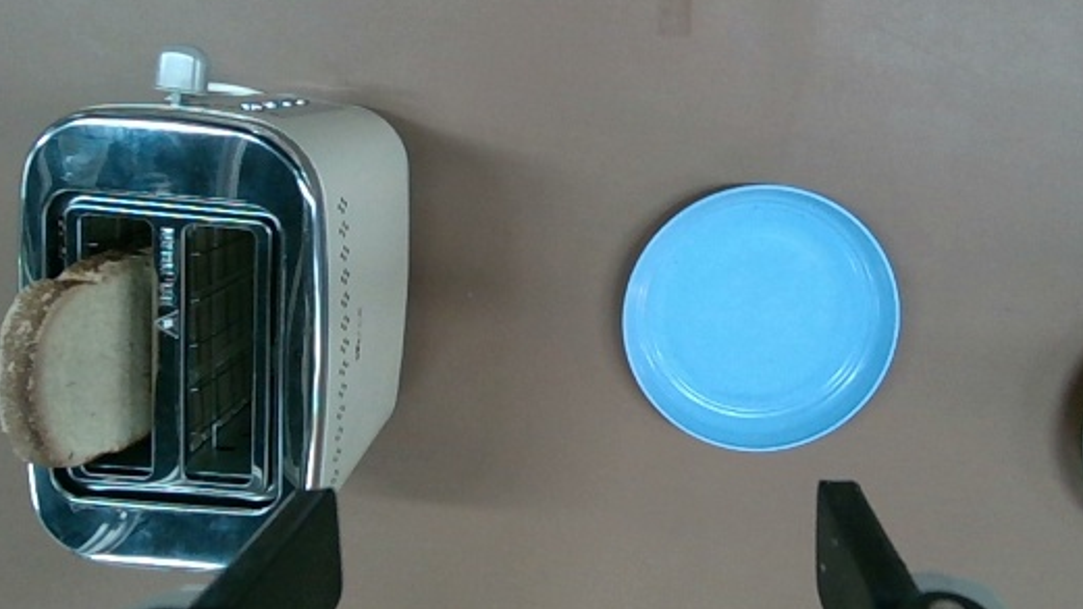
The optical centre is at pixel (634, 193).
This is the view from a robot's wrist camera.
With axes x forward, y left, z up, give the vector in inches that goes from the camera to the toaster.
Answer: (15.7, 7.2, -0.3)
